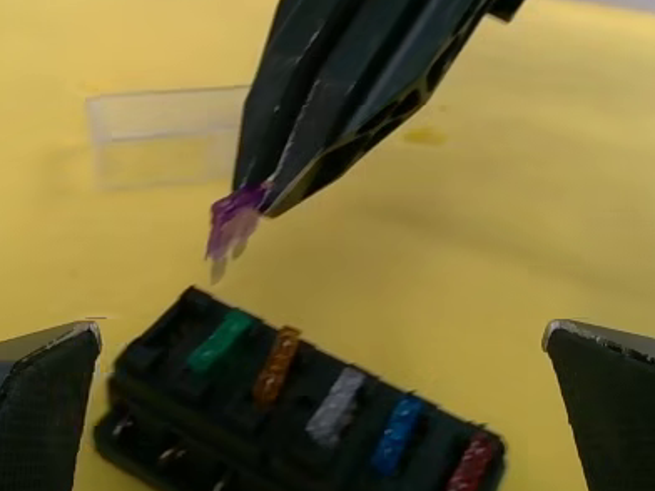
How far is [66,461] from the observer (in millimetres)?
83

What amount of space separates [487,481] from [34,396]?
0.108 meters

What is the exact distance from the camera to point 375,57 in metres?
0.128

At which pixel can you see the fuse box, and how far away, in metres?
(301, 466), 0.146 metres

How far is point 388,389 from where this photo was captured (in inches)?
6.53

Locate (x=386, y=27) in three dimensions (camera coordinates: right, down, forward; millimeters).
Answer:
(11, -42, 130)

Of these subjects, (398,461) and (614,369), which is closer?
(614,369)

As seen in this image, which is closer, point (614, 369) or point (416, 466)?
point (614, 369)

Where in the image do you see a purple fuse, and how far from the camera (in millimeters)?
(229, 224), 140 millimeters

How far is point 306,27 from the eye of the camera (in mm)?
133

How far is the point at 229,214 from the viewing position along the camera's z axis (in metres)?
0.139

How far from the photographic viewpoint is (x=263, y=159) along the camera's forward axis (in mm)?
134

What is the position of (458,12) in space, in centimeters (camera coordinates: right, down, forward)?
(2.5, -4.5, 13.3)

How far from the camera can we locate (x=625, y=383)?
8.5cm

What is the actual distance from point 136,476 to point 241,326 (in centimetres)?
4.8

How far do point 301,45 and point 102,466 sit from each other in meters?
0.116

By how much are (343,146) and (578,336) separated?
59mm

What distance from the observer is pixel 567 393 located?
100mm

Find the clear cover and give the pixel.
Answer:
[166, 136]
